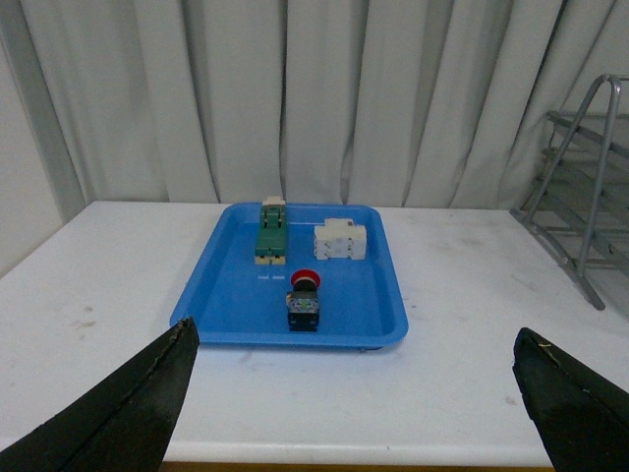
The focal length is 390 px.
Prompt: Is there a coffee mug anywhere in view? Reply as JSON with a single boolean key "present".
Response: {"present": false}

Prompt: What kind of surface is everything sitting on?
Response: It's all on a plain white tabletop.

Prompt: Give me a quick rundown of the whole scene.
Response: A shallow blue tray sits on a white table, holding a green-and-cream part, a white block and a black part with a red round top. Pale grey curtains hang behind the table, and a grey metal rack stands at the right. Two dark gripper fingers show at the lower left and right edges.

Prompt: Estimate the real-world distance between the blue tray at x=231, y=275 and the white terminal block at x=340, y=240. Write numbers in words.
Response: One hundred sixty-six millimetres.

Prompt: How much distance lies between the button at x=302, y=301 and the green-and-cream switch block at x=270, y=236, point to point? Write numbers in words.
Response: One hundred sixty-six millimetres.

